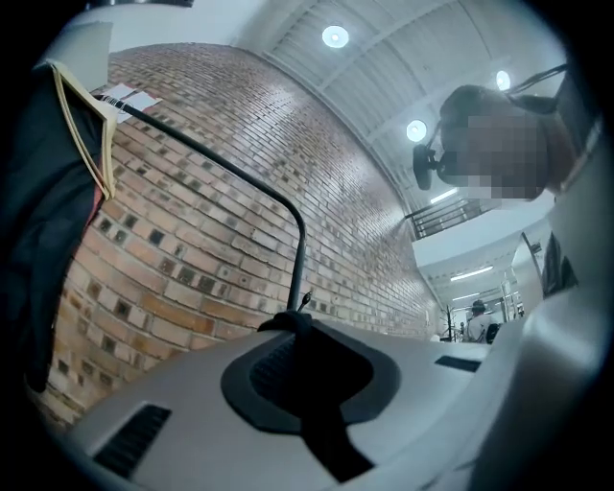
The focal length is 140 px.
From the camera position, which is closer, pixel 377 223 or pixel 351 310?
pixel 351 310

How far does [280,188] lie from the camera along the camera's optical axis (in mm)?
775

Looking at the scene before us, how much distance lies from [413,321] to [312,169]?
7.800 ft

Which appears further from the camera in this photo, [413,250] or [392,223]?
[413,250]

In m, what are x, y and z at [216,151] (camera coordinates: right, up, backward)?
(-0.446, 0.456, -0.569)

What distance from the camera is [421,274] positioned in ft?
9.815

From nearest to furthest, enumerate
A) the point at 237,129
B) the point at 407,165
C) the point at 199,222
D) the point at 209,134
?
the point at 199,222
the point at 209,134
the point at 237,129
the point at 407,165

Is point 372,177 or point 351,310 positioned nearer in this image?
point 351,310

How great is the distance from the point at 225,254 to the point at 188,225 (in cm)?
16.9

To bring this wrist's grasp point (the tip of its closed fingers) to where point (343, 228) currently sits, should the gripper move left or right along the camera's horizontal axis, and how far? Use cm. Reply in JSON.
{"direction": "right", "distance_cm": 26.6}

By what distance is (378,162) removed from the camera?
12.939ft

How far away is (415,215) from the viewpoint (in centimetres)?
352.1

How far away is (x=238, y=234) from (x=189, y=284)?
25.3 cm

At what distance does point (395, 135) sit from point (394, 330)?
5000 millimetres

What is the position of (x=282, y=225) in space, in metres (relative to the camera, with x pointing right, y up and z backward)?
(-0.123, 0.090, -0.698)

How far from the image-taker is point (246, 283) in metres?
0.497

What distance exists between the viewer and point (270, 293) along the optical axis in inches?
21.44

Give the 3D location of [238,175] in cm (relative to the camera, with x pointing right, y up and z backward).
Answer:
(-20.5, 20.6, -38.4)

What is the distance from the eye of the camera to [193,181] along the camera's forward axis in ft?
1.529

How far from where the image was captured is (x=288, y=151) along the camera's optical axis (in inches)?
37.42

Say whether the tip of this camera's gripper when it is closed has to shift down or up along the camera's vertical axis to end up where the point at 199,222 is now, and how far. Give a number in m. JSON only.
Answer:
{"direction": "up", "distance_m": 0.133}

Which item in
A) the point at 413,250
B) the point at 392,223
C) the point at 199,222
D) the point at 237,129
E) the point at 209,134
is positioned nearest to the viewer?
the point at 199,222

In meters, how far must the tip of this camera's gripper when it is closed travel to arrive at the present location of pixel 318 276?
0.646

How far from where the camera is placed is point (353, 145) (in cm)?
255.1

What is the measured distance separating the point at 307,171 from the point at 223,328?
106.9cm

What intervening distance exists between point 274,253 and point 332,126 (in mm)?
2722

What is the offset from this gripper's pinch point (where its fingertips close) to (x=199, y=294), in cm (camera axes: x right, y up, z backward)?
(-35.1, -10.7, -27.3)
